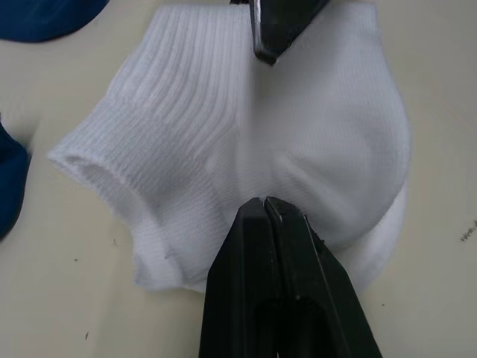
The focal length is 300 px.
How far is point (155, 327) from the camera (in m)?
0.096
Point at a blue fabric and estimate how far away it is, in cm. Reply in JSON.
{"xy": [27, 20], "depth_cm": 19.3}
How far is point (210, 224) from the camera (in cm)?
9.0
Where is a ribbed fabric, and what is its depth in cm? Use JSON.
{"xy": [199, 130], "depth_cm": 8.9}
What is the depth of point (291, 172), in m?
0.093
